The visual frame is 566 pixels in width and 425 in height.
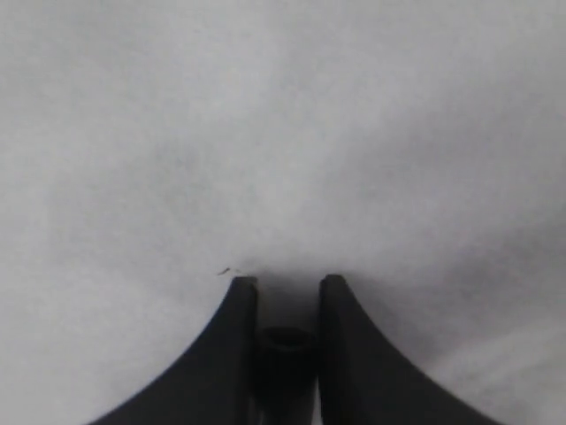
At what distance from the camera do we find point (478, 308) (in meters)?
0.119

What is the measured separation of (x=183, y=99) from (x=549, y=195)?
107 millimetres

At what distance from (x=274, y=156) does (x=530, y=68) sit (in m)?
0.075

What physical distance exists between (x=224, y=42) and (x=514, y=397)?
0.423 ft

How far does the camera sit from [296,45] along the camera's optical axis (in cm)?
12.6

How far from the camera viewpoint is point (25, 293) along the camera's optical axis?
132 millimetres

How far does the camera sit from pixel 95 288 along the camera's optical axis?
0.425ft

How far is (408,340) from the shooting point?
0.396 ft

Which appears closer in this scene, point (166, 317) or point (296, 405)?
point (296, 405)

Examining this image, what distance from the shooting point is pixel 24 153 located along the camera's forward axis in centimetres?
13.3

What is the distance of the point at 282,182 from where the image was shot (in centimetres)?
12.5

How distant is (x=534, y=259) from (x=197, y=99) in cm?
10.6

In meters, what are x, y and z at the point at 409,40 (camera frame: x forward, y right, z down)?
(0.123, 0.035, -0.043)

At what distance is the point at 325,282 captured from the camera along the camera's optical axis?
0.114 meters

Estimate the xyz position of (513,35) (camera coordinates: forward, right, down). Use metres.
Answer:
(0.120, 0.063, -0.043)

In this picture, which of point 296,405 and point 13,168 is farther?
point 13,168

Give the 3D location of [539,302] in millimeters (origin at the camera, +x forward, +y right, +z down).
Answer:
(118, 69, 30)

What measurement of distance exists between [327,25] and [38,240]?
10.8 centimetres

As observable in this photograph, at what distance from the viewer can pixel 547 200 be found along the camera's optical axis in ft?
0.387

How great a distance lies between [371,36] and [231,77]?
4.2 cm

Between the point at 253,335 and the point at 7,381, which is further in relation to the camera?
the point at 7,381
